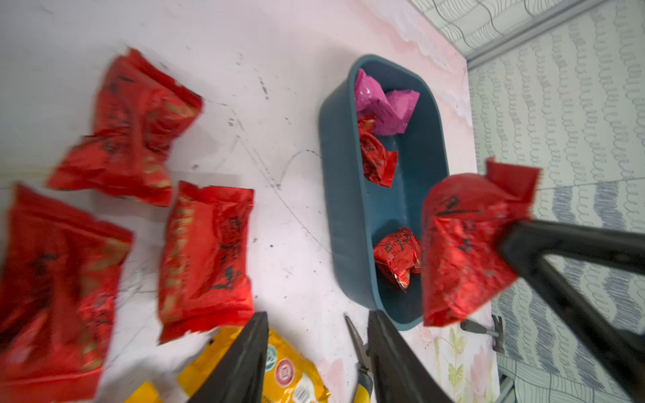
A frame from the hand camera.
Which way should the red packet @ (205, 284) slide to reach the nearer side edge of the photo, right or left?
left
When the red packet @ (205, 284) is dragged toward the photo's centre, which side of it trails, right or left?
left
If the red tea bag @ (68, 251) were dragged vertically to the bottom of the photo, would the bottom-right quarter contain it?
no
